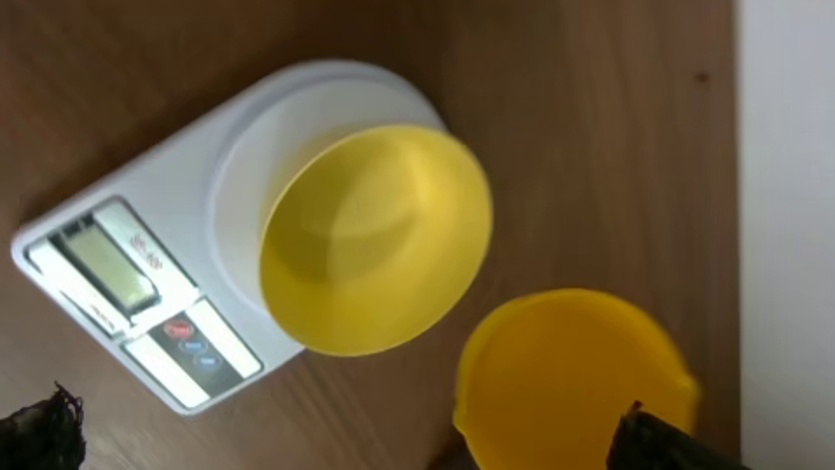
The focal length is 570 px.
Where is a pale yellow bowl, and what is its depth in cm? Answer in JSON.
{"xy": [376, 236], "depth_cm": 31.4}
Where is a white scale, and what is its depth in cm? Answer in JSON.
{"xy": [138, 254], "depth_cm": 28.7}
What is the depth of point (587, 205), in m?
0.435
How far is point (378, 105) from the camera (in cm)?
28.1
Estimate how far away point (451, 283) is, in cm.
30.1
